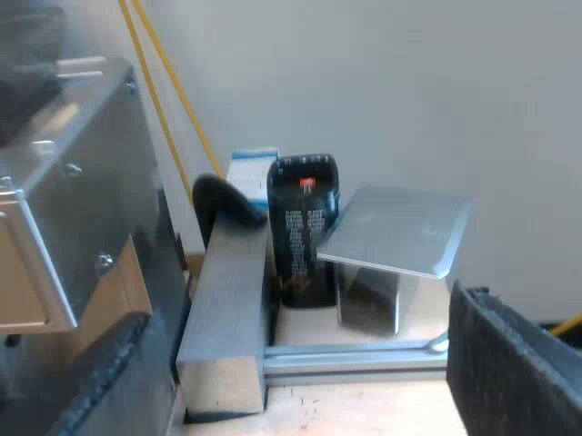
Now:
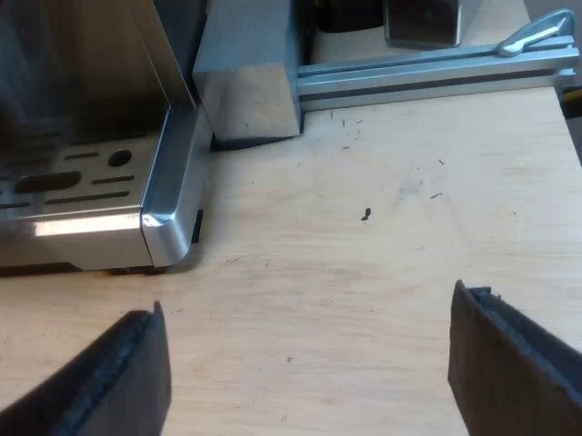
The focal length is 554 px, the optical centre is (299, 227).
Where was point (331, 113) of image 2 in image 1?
[291, 389]
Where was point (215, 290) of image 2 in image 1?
out of view
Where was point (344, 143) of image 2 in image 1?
[302, 421]
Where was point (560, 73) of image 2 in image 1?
hidden
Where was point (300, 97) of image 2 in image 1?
[265, 375]
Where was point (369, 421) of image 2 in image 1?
out of view
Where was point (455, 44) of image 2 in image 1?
[394, 333]
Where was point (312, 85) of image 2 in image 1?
[277, 367]
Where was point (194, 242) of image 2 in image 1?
out of view
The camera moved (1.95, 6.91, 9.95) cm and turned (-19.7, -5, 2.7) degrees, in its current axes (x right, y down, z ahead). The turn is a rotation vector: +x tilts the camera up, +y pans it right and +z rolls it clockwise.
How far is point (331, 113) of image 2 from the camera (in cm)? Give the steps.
Match in image 1: (291, 389)
Lens distortion: small
Corrected for the turn = (291, 389) rotated by (19.7, 5, -2.7) degrees = (342, 193)
Parallax in y = 193 - 113 = 80 px
Pixels from centre = 193 - 227 = -34 px
Depth = (focal length * move down - pixels from centre * move ahead) / parallax = (554 * 6.91 - (-34) * 9.95) / 80 = (3828.14 - (-338.3)) / 80 = 4166.44 / 80 = 52.1 cm
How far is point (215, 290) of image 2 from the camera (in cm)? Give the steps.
Match in image 1: out of view, so can't triangulate
Depth by eye: about 41.7 cm
